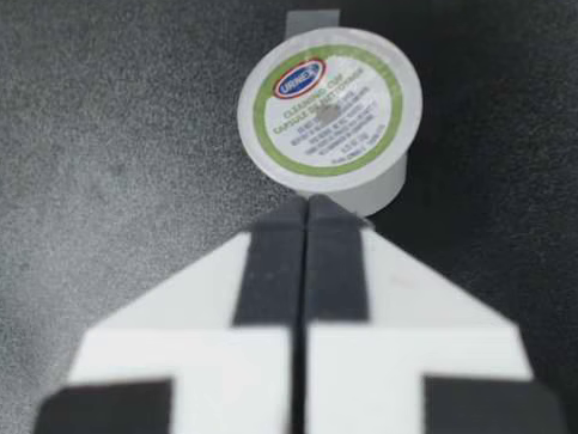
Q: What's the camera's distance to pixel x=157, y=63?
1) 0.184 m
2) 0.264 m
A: 2)
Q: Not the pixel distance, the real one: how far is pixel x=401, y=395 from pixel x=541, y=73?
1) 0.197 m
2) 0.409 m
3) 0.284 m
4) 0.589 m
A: 1)
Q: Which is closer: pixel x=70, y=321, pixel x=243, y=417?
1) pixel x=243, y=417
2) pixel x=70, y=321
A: 1)
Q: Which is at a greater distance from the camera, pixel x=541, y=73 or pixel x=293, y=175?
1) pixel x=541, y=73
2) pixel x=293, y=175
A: 1)
